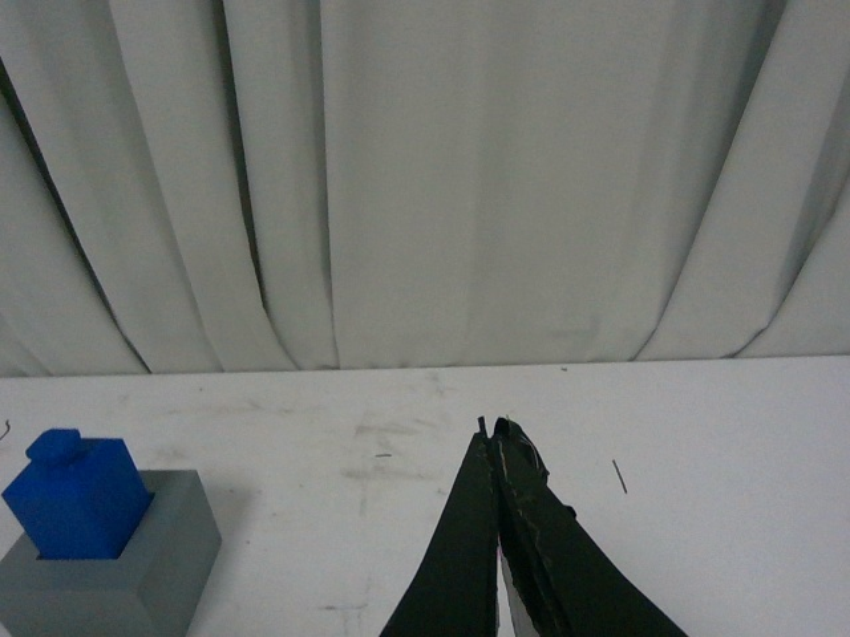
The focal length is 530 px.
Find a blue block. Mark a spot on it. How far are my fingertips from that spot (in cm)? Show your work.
Where the fingertips would meet: at (467, 443), depth ≈ 10.0 cm
Blue block: at (75, 496), depth ≈ 27.7 cm
Ahead = object depth - fingertip depth = 27.7 - 10.0 = 17.7 cm
Right of the fingertips ≈ -19.4 cm
Down from the fingertips ≈ 6.9 cm
Total distance = sqrt(ahead^2 + right^2 + down^2) = sqrt(17.7^2 + (-19.4)^2 + 6.9^2) = 27.2 cm
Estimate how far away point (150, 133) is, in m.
0.404
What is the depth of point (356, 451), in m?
0.491
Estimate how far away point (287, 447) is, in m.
0.496
